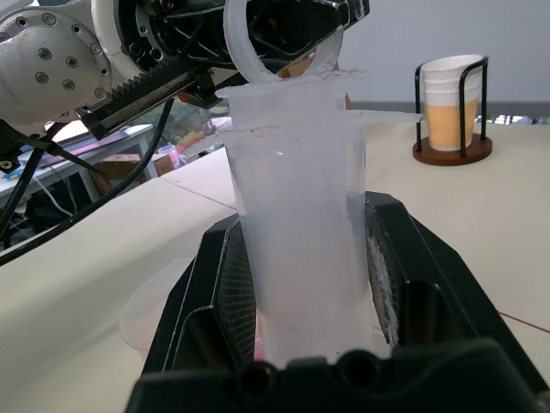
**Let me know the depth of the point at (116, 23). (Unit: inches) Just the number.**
5.2

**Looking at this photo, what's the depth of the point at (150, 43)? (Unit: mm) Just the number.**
134

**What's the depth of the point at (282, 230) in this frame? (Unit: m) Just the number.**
0.083

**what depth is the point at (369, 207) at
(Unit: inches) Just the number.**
3.4

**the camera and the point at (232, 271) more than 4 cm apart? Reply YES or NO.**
YES

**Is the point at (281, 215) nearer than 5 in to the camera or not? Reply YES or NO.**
YES

